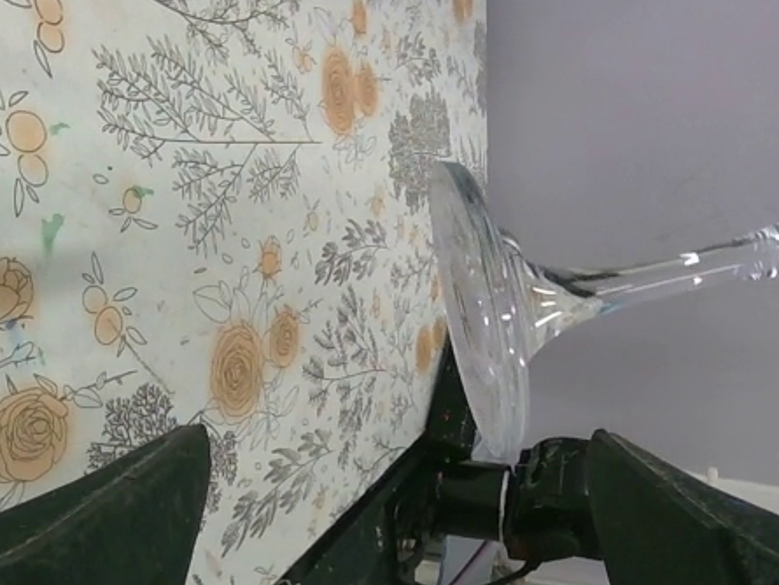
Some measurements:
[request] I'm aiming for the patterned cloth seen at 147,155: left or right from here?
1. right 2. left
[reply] 2
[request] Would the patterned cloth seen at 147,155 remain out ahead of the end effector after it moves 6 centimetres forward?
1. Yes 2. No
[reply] 1
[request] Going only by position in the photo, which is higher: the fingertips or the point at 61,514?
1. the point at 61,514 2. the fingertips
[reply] 2
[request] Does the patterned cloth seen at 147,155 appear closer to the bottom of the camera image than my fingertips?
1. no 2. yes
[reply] 1
